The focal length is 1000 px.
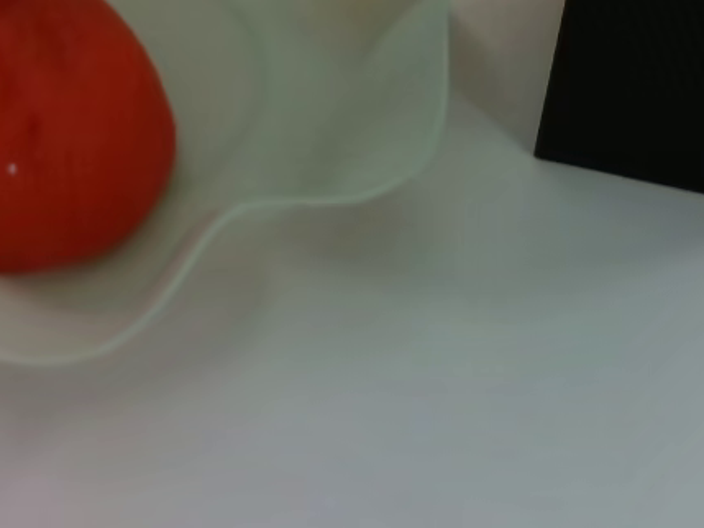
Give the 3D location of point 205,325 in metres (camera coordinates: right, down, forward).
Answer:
(-0.037, 0.016, 0.259)

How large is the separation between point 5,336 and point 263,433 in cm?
7.3

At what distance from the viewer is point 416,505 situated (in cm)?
23.2

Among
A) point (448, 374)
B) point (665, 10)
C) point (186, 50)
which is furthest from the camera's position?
point (186, 50)

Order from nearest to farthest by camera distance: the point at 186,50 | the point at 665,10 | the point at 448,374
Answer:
the point at 665,10, the point at 448,374, the point at 186,50

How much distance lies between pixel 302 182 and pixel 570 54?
0.256 feet

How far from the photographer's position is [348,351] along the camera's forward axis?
254mm

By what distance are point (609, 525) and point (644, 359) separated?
4.5 cm

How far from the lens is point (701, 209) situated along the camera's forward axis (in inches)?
10.70

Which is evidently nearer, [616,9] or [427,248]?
[616,9]

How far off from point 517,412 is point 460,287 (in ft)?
0.12

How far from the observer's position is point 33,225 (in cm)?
22.6

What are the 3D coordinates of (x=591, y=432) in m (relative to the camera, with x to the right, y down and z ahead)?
(0.058, 0.041, 0.240)

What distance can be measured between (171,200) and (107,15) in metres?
0.05

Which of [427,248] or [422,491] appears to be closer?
[422,491]

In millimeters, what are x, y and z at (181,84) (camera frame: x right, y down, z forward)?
(-49, -51, 291)

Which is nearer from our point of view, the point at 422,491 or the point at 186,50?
the point at 422,491

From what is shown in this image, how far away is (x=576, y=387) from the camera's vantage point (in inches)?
9.71

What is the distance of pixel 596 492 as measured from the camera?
23.3 centimetres

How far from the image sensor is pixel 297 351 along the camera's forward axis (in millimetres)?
254

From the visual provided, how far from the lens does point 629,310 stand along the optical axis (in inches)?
10.13

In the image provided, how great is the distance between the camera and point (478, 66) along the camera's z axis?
0.30 metres

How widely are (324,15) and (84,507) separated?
15.5 centimetres
